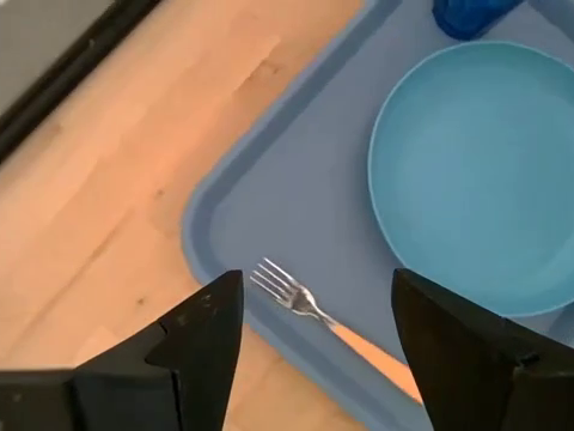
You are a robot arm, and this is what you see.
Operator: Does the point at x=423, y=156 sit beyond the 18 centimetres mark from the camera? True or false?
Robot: true
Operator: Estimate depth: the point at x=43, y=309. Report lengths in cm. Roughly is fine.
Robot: 33 centimetres
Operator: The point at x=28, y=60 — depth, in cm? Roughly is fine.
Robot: 35 centimetres
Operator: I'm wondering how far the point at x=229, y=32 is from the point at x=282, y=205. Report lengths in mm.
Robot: 175 millimetres
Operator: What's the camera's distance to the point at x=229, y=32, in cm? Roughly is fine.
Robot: 37 centimetres
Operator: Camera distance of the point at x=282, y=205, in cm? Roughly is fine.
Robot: 36 centimetres
